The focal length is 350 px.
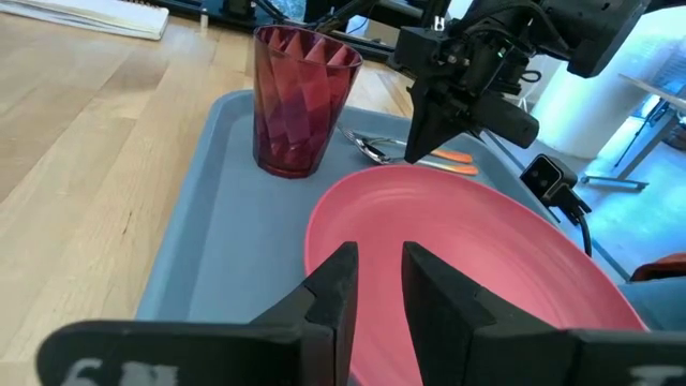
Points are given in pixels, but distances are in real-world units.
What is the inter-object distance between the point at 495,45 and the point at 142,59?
426 millimetres

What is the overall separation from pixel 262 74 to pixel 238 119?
0.121m

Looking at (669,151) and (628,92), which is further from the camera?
(669,151)

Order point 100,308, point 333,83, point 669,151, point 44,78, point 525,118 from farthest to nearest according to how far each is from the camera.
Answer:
1. point 669,151
2. point 44,78
3. point 525,118
4. point 333,83
5. point 100,308

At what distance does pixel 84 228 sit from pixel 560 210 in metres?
0.460

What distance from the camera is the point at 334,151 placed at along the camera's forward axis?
0.396 meters

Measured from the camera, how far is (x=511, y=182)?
1.361 ft

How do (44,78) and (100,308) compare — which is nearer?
(100,308)

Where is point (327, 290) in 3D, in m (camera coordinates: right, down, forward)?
(-0.004, 0.019, 0.072)

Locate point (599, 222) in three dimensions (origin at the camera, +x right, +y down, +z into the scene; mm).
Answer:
(1695, 174, 2296)

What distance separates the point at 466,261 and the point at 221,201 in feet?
0.705

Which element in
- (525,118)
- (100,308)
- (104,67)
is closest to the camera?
(100,308)

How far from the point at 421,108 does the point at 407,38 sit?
0.225 feet

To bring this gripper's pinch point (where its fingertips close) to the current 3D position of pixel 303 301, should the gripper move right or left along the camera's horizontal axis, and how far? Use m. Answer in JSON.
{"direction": "left", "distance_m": 0.018}

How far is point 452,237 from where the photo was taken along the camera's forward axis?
32.1 centimetres

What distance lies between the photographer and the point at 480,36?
1.041 feet

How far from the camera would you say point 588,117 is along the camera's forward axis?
9.798 ft

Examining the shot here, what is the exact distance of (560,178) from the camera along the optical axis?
1.297 feet

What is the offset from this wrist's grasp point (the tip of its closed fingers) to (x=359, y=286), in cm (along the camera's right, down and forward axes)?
(-0.1, 4.6, 13.9)

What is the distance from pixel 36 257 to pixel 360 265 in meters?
0.205

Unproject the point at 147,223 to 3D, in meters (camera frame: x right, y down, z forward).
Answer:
(-0.142, 0.019, 0.247)

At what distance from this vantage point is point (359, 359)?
0.206 m

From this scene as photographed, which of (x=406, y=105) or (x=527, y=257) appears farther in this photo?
(x=406, y=105)

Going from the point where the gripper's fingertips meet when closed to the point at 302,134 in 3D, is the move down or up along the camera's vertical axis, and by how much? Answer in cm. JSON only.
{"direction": "up", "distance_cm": 7.3}

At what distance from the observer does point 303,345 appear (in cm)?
3.7

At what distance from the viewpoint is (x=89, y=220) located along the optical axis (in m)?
0.234

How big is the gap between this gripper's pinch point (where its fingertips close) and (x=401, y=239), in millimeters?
195
